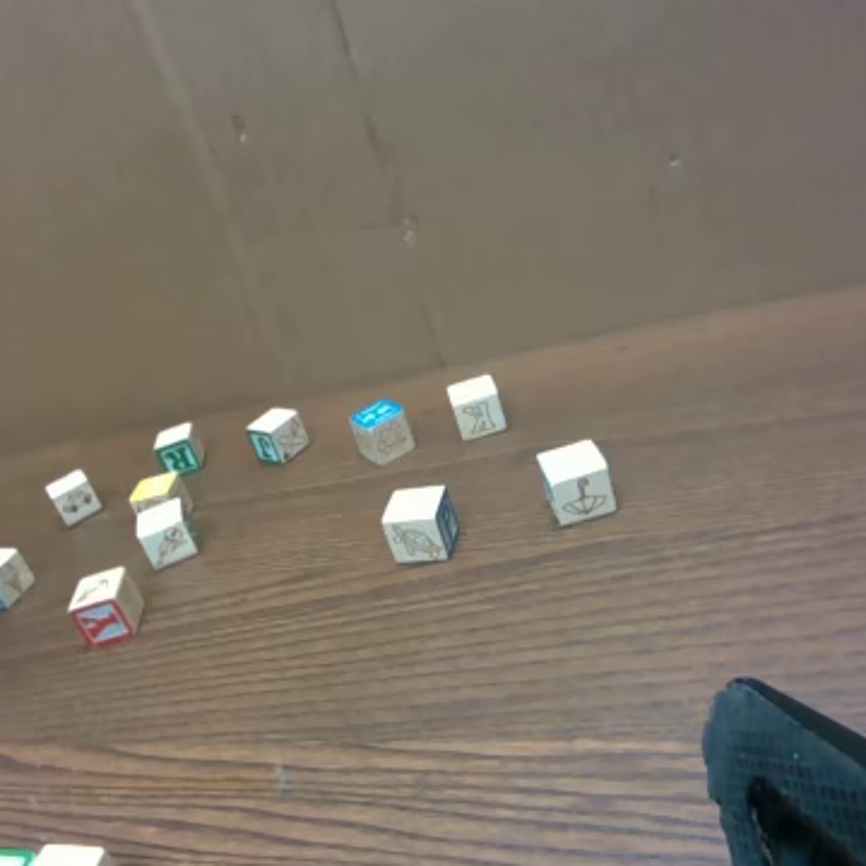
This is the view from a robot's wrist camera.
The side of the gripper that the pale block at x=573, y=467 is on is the right.
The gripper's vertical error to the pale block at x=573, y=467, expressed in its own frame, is 11 cm down.
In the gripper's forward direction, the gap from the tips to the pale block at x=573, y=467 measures 28 cm.
